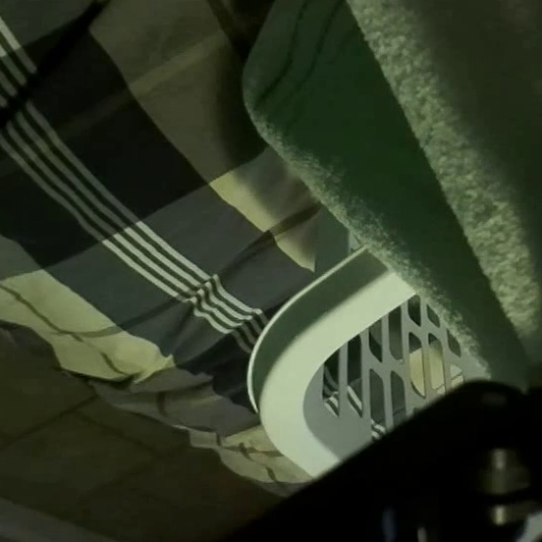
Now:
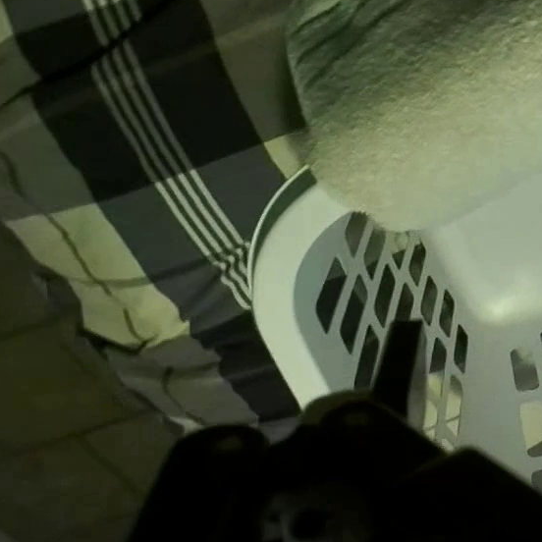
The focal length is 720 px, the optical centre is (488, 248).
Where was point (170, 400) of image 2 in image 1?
[169, 418]
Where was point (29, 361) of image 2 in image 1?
[2, 354]
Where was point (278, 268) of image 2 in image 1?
[276, 394]
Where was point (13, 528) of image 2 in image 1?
[32, 501]
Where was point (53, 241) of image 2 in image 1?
[6, 301]
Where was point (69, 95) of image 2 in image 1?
out of view
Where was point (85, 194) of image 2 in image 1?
[29, 263]
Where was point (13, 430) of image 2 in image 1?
[4, 418]
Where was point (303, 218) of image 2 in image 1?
[293, 348]
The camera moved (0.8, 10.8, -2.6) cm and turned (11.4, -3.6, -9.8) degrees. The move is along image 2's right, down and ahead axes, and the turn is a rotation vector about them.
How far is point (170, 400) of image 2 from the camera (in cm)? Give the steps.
Same point in image 1: (169, 418)
Lens distortion: small
Corrected for the turn = (169, 418) rotated by (-11.4, 3.6, 9.8) degrees = (167, 514)
Shift in y = 514 - 400 = 114 px
Pixels from centre = 514 - 248 = 266 px
Depth = (focal length · move down - pixels from centre · move ahead) / shift = (720 · 10.8 - 266 · (-2.6)) / 114 = (7776 - (-691.6)) / 114 = 8467.6 / 114 = 74.3 cm
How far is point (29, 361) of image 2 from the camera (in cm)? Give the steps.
Same point in image 1: (2, 354)
Lens distortion: small
Corrected for the turn = (2, 354) rotated by (-11.4, 3.6, 9.8) degrees = (26, 416)
Shift in y = 416 - 361 = 55 px
Pixels from centre = 416 - 248 = 168 px
Depth = (focal length · move down - pixels from centre · move ahead) / shift = (720 · 10.8 - 168 · (-2.6)) / 55 = (7776 - (-436.8)) / 55 = 8212.8 / 55 = 149.3 cm
